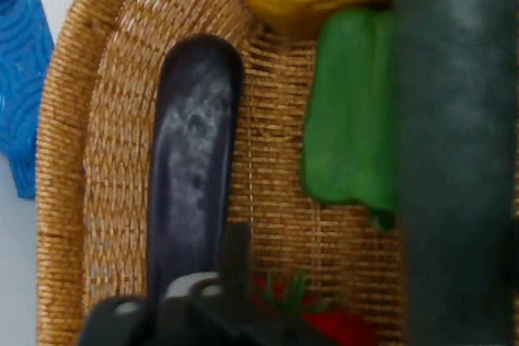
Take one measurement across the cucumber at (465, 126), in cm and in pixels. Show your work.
Actual span ≈ 3.1 cm
Edge pixels: (398, 128), (517, 126)
Span in pixels = √((517 − 398)² + (128 − 126)²) = 119 px
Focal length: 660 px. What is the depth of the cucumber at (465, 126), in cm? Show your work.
Depth = focal length × actual span / span in pixels = 660 × 3.1 / 119 = 17.2 cm
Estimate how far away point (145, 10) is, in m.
0.30
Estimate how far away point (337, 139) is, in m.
0.24
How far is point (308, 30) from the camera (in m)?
0.27
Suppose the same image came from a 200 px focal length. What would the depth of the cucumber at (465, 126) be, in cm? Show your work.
Depth = focal length × actual span / span in pixels = 200 × 3.1 / 119 = 5.2 cm
